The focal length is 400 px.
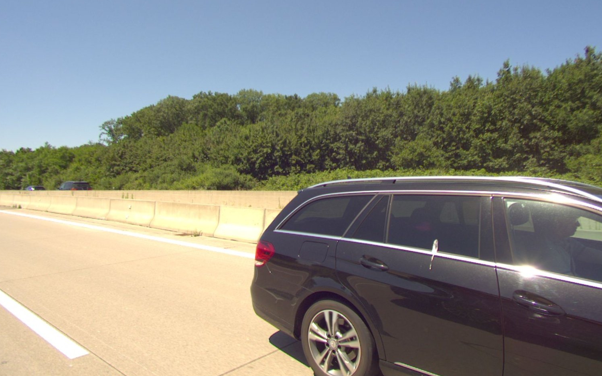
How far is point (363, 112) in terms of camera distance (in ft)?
191

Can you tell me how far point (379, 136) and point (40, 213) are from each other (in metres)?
43.2

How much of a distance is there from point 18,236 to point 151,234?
3.75 m

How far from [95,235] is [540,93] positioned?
47433mm

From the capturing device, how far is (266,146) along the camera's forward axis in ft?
182

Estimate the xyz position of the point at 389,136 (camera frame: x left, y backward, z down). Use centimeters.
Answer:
(-1226, -5516, -698)

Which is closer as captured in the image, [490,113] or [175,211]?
[175,211]

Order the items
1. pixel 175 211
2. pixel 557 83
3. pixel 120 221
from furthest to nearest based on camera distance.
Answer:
pixel 557 83, pixel 120 221, pixel 175 211

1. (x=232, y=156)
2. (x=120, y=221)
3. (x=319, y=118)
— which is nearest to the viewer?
(x=120, y=221)

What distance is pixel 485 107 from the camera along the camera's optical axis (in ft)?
160

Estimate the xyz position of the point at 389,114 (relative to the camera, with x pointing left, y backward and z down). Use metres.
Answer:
(-12.51, -56.08, -10.02)

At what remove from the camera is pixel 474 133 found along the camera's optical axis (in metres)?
48.8

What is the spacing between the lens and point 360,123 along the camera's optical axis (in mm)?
57819

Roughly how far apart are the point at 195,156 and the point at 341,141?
75.1ft

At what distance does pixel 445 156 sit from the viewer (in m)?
49.6

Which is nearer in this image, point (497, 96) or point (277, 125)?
point (497, 96)

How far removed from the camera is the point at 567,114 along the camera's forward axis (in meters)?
41.5

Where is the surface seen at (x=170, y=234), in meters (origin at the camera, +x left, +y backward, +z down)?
(3.77, -11.65, 1.31)

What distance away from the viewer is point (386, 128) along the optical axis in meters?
55.8

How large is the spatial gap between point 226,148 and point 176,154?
489 inches

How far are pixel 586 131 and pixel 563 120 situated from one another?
236 cm

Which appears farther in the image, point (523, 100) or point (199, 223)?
point (523, 100)

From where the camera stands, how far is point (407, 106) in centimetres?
5495
